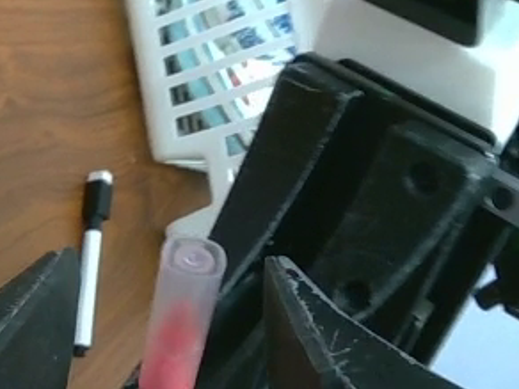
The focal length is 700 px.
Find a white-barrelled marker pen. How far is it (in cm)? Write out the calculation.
Position in the image: (98, 185)
Opposite edges: (80, 356), (100, 171)
Apparent size = sqrt((100 - 80)**2 + (356 - 171)**2) = 186 px
Real size ~ 10.8 cm
Depth = focal length * real size / apparent size = 700 * 10.8 / 186 = 40.6 cm
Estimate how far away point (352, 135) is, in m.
0.178
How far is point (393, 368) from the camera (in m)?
0.087
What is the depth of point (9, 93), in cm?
36.6
